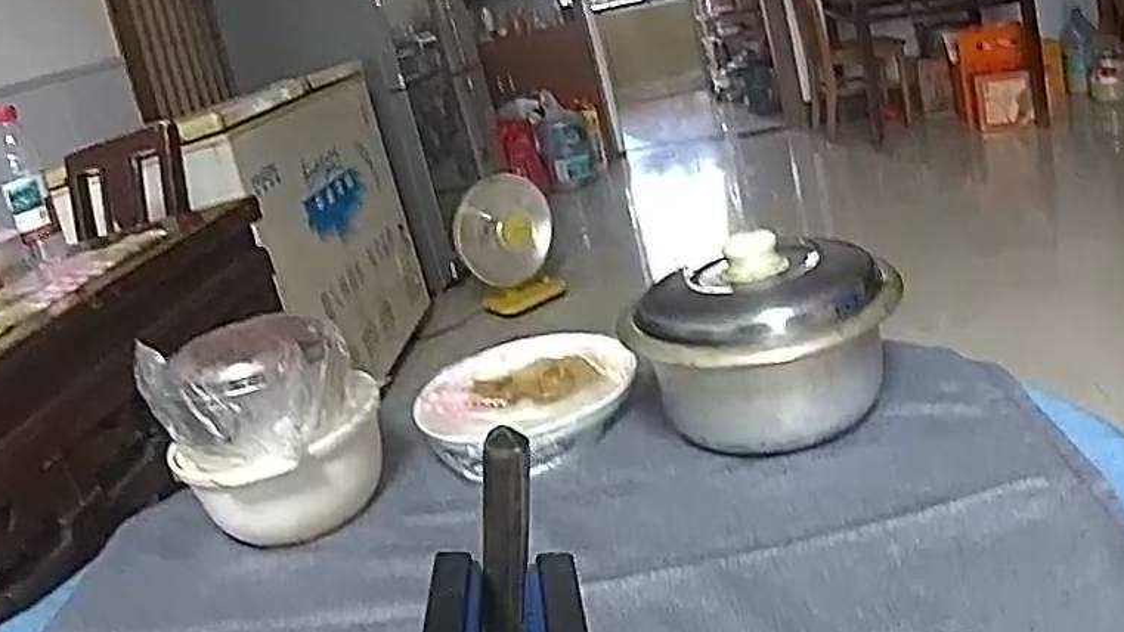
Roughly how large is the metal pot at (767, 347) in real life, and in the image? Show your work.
Actual span ~ 16.3 cm
Edge pixels: (724, 247), (836, 435)
Span in pixels = sqrt((836 - 724)**2 + (435 - 247)**2) = 219 px
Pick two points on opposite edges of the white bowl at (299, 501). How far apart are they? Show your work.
Actual span ~ 15.2 cm
Edge pixels: (204, 507), (380, 437)
Span in pixels = sqrt((380 - 204)**2 + (507 - 437)**2) = 189 px
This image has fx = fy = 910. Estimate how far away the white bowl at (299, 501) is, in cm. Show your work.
Depth = focal length * actual span / span in pixels = 910 * 15.2 / 189 = 73.2 cm
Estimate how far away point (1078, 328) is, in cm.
184.7
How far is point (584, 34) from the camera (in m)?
4.64
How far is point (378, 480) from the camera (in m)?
0.77
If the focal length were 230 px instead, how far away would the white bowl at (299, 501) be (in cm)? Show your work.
Depth = focal length * actual span / span in pixels = 230 * 15.2 / 189 = 18.5 cm
